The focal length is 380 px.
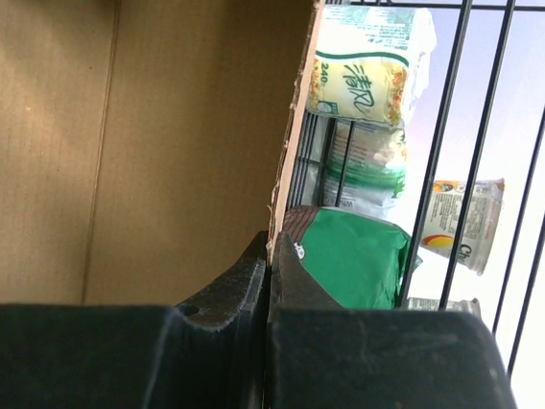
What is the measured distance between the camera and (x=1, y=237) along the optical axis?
0.139m

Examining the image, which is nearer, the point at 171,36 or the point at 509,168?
the point at 171,36

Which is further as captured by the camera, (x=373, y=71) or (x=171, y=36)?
(x=373, y=71)

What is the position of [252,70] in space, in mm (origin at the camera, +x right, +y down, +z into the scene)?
(-8, -55, 152)

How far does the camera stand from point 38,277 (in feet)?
0.511

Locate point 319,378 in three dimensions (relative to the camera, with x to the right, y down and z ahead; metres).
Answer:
(0.004, 0.014, 0.031)

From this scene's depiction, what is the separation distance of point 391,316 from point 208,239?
135 mm

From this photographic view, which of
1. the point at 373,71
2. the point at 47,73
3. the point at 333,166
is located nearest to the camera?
the point at 47,73

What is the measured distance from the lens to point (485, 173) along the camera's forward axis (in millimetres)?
613

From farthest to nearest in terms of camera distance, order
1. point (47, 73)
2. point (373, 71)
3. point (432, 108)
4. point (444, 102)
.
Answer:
point (432, 108) > point (373, 71) > point (444, 102) > point (47, 73)

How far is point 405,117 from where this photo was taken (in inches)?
12.64

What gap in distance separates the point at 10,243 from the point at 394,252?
26.6 centimetres

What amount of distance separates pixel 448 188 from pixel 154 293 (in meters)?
0.272

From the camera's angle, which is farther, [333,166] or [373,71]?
[333,166]

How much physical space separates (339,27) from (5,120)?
0.257 metres

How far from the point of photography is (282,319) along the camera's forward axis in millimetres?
34

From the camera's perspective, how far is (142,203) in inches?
6.55

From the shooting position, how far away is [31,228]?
0.148m

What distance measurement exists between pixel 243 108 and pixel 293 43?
32mm

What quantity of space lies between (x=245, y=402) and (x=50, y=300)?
127mm

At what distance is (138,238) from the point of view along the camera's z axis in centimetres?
16.9

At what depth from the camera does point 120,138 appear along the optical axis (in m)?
0.164

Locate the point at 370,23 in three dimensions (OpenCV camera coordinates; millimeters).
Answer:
(80, -147, 298)
